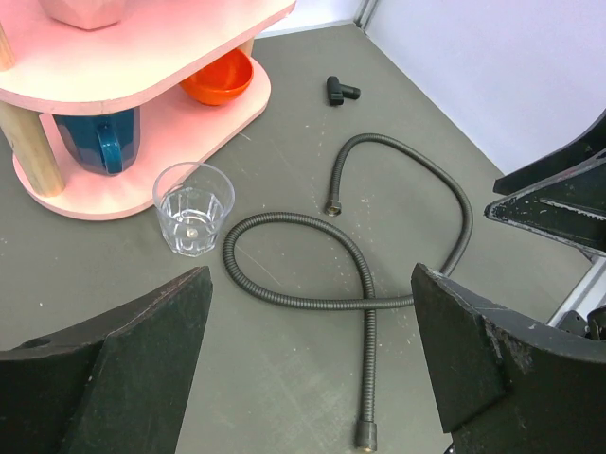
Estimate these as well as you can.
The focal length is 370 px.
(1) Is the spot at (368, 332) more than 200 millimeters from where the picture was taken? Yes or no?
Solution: Yes
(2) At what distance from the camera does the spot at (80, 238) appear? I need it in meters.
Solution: Roughly 0.419 meters
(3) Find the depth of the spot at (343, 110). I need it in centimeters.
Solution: Roughly 67.4 centimeters
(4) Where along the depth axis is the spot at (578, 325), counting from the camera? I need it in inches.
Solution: Roughly 22.0 inches
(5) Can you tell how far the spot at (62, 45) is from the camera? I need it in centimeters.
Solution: Roughly 30.2 centimeters
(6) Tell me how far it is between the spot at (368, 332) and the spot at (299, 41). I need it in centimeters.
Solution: Roughly 59.3 centimeters
